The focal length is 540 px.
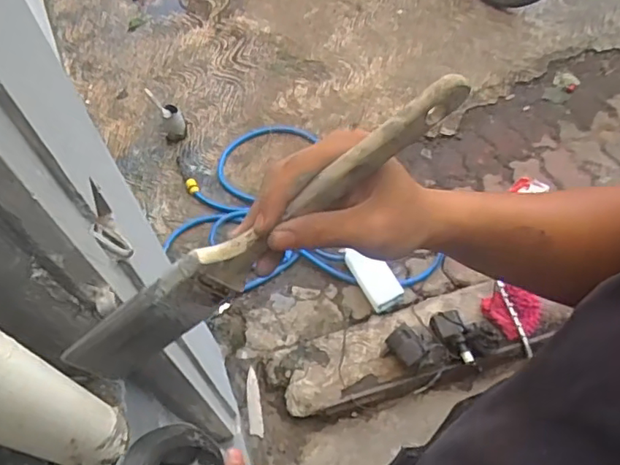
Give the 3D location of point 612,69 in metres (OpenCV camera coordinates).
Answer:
(1.136, -0.615, 2.096)

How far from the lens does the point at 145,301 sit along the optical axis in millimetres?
314

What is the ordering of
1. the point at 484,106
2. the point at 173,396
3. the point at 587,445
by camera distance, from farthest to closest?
the point at 484,106, the point at 173,396, the point at 587,445

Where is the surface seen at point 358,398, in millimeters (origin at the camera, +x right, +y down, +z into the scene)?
(127, 438, 1455)

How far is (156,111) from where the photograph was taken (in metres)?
1.96

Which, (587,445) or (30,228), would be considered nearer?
(587,445)

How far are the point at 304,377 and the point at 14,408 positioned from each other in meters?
1.10

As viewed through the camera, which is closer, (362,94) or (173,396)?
(173,396)

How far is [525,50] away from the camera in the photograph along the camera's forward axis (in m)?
2.12

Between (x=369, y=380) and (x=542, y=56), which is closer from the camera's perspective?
(x=369, y=380)

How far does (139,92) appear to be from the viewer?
2.04 metres

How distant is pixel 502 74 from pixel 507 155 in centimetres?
37.4

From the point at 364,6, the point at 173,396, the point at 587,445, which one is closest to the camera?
the point at 587,445

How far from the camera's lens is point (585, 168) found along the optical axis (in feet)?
6.01

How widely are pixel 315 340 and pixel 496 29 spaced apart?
58.19 inches

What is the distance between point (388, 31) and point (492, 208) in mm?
2011

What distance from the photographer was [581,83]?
6.728 ft

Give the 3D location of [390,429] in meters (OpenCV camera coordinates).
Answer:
(0.207, 0.513, 1.439)

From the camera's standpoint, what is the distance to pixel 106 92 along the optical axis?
2.05 meters

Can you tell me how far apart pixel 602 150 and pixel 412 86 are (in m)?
0.68

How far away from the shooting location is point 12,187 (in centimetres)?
36.6

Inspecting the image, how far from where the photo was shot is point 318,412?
1.44 metres

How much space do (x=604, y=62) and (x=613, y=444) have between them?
2227 mm
